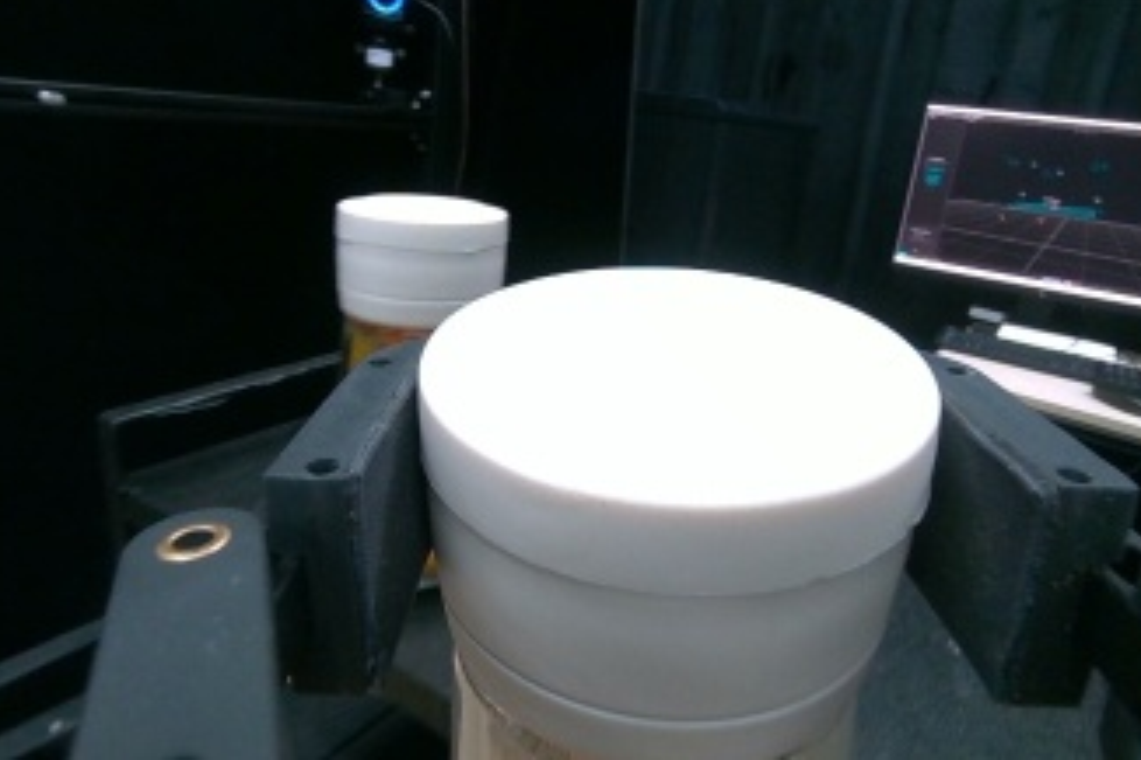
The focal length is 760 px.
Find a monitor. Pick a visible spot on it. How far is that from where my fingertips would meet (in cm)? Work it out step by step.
Where the fingertips would meet: pixel (650, 383), depth ≈ 11.2 cm
Monitor: pixel (1083, 208), depth ≈ 168.9 cm
Forward = object depth - fingertip depth = 168.9 - 11.2 = 157.7 cm
Right of the fingertips ≈ 109.2 cm
Down from the fingertips ≈ -29.9 cm
Total distance = √(forward² + right² + down²) = √(157.7² + 109.2² + (-29.9)²) = 194.1 cm
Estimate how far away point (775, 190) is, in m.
2.048
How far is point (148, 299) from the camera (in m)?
1.090
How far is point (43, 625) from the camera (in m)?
1.068
